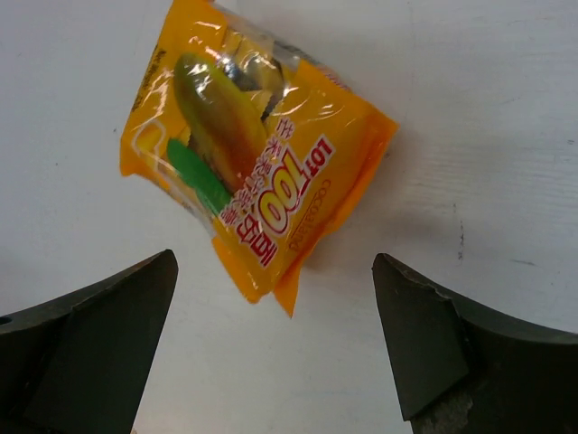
Prompt: Depth of the orange bag at (254, 153) from the viewer? (in inches) Leave out the unit.
Response: 7.6

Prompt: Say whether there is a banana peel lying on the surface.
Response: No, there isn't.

Prompt: What distance separates the point at (424, 353) from the camera? (in inches) Leave out the unit.
Response: 3.8

Prompt: What's the depth of the point at (144, 20) in this frame? (in inches) Leave out the unit.
Response: 12.1

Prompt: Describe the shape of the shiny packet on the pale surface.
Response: It is a roughly rectangular, puffy pouch with a crumpled, pointed corner.

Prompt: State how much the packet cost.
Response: Can't tell from the photo.

